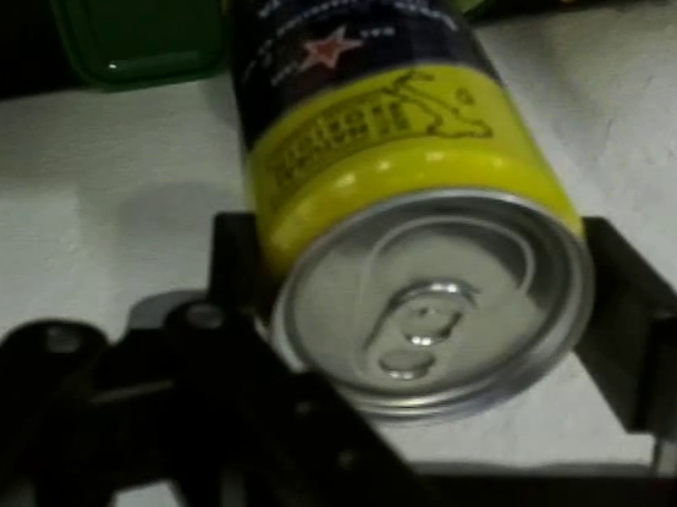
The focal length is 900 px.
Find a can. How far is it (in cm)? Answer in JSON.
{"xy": [417, 218], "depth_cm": 13.8}
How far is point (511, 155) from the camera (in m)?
0.141
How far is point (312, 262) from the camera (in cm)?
14.1
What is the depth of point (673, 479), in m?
0.095
